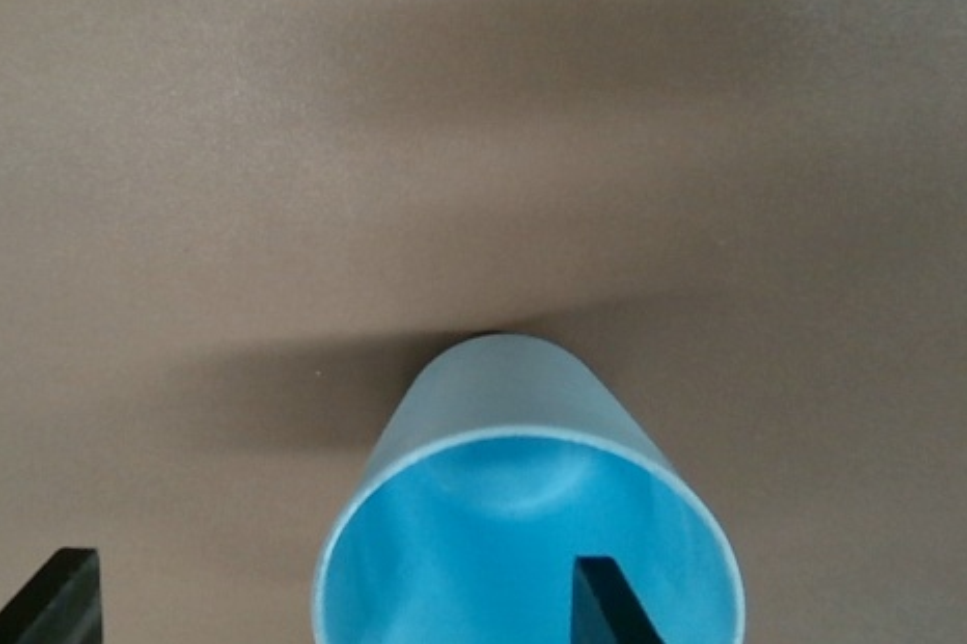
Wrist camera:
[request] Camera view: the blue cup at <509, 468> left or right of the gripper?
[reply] right
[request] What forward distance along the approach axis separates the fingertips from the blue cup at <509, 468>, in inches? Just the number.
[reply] 2.4
